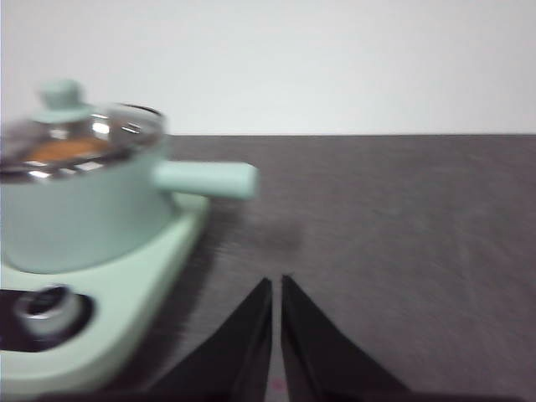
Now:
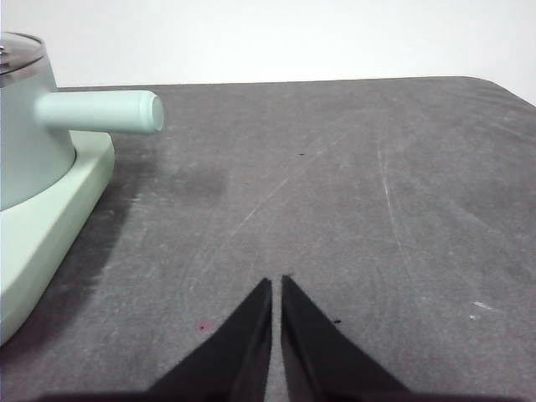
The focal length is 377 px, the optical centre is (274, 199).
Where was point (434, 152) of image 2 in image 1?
[517, 218]
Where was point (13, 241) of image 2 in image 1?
[127, 287]
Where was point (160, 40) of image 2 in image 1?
[249, 98]
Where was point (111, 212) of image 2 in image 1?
[200, 260]
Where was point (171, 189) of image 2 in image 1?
[252, 241]
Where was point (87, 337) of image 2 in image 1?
hidden
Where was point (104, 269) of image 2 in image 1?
[192, 316]
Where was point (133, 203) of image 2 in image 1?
[219, 252]
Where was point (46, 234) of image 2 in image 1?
[153, 282]
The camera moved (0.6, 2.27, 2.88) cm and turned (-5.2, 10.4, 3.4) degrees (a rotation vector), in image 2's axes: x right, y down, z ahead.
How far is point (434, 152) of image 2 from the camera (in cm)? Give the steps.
Same point in image 1: (517, 218)
Lens distortion: small
With the camera's turn undone = (517, 218) rotated by (5.2, -10.4, -3.4) degrees = (429, 172)
Disparity in y = 172 − 152 = 20 px
Pixels from centre = 172 − 199 = -27 px
Depth = (focal length × move down − pixels from centre × move ahead) / disparity = (377 × 2.27 − (-27) × 2.88) / 20 = (855.79 − (-77.76)) / 20 = 933.55 / 20 = 46.7 cm
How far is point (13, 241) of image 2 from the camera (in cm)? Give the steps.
Same point in image 1: (127, 287)
Lens distortion: small
With the camera's turn undone = (127, 287) rotated by (5.2, -10.4, -3.4) degrees = (50, 269)
Disparity in x = 50 − 13 = 37 px
Pixels from centre = 50 − 274 = -224 px
Depth = (focal length × move right − pixels from centre × move ahead) / disparity = (377 × 0.6 − (-224) × 2.88) / 37 = (226.2 − (-645.12)) / 37 = 871.32 / 37 = 23.5 cm
